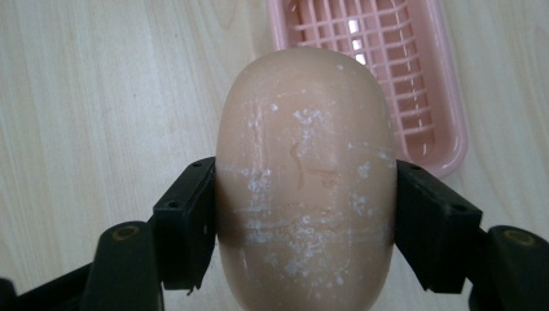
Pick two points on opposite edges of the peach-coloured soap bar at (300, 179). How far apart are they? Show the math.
Physical size ~ 4.9 cm
Endpoints: (216, 179), (395, 179)
Apparent size = 395 - 216 = 179 px
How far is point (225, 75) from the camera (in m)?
0.174
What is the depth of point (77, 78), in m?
0.178
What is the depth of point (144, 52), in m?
0.177
